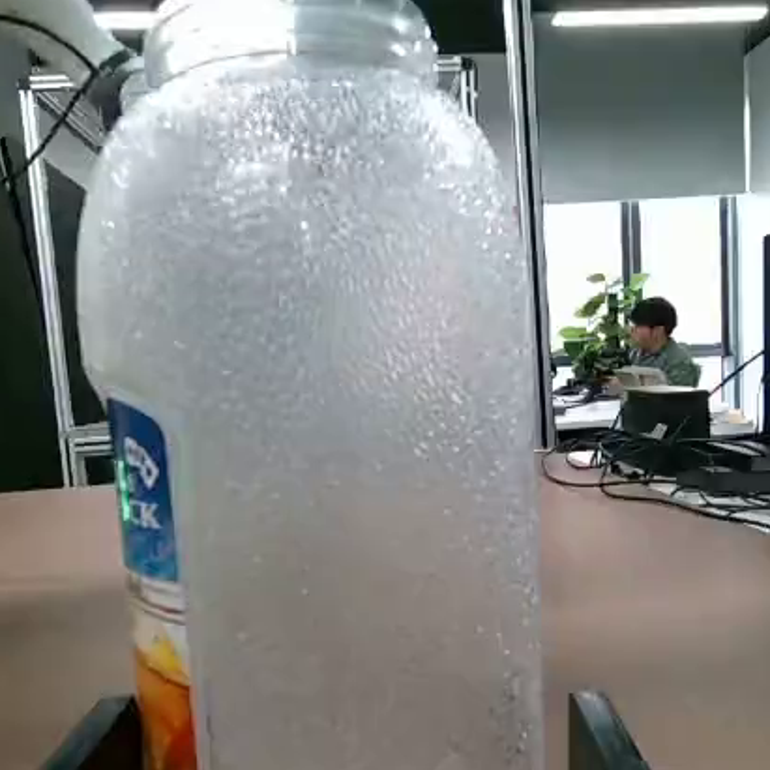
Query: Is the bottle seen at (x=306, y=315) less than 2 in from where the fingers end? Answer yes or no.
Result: No
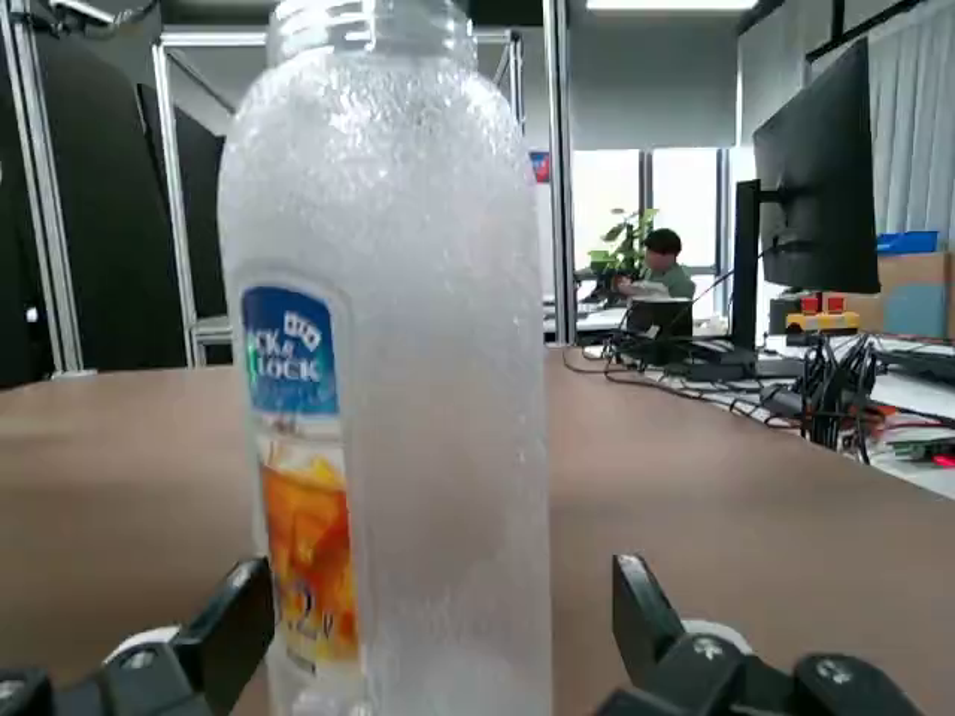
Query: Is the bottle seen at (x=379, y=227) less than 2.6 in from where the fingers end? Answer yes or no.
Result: No
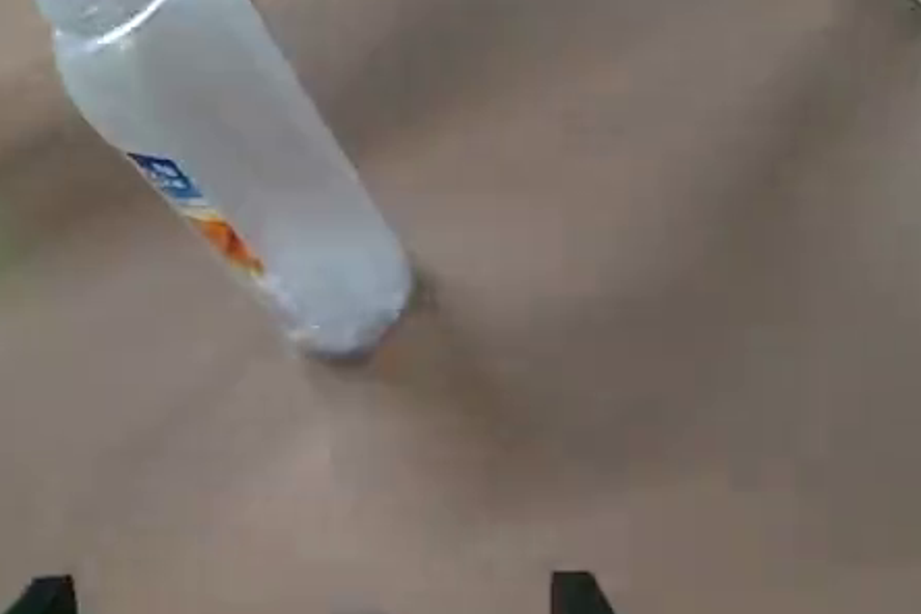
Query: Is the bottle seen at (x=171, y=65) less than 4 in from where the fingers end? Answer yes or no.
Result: No
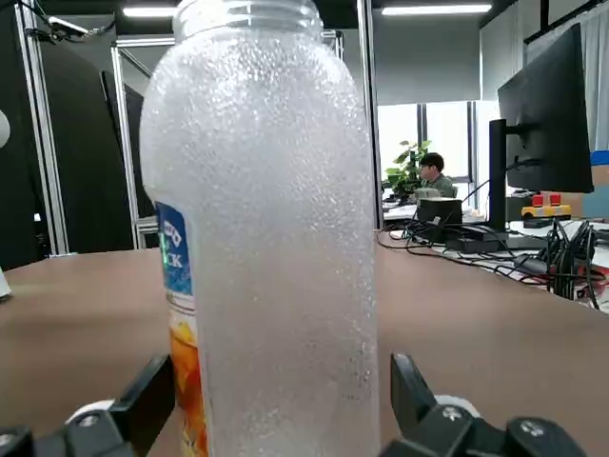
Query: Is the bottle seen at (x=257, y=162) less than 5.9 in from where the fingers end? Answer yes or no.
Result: Yes
